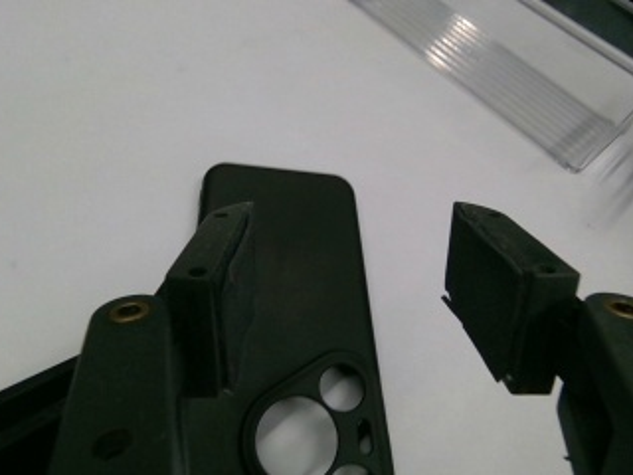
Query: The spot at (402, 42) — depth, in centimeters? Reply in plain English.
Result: Roughly 34.7 cm.
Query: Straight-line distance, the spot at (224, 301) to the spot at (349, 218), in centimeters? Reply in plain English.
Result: About 14.1 cm.
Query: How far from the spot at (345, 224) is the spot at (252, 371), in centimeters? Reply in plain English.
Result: Roughly 8.5 cm in a straight line.
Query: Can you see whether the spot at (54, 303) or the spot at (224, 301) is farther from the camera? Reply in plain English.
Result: the spot at (54, 303)
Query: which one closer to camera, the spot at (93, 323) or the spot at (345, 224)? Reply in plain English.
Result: The spot at (93, 323) is nearer the lens.
